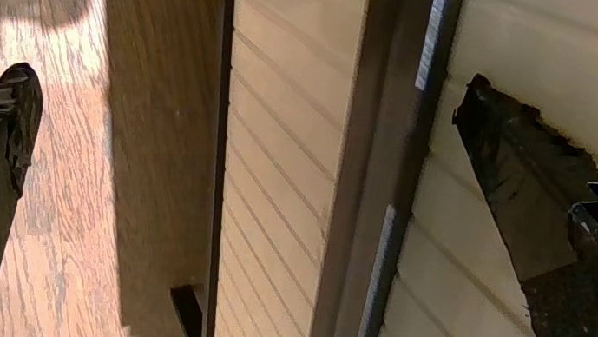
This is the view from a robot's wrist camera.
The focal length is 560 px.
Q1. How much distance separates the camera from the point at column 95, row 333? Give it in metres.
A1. 0.504 m

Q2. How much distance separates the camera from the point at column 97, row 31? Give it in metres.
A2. 0.361 m

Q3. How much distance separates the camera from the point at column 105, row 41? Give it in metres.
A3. 0.368 m

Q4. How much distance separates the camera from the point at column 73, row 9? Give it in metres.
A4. 0.346 m

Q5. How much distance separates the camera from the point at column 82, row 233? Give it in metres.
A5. 0.441 m

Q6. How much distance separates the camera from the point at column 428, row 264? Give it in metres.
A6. 0.167 m

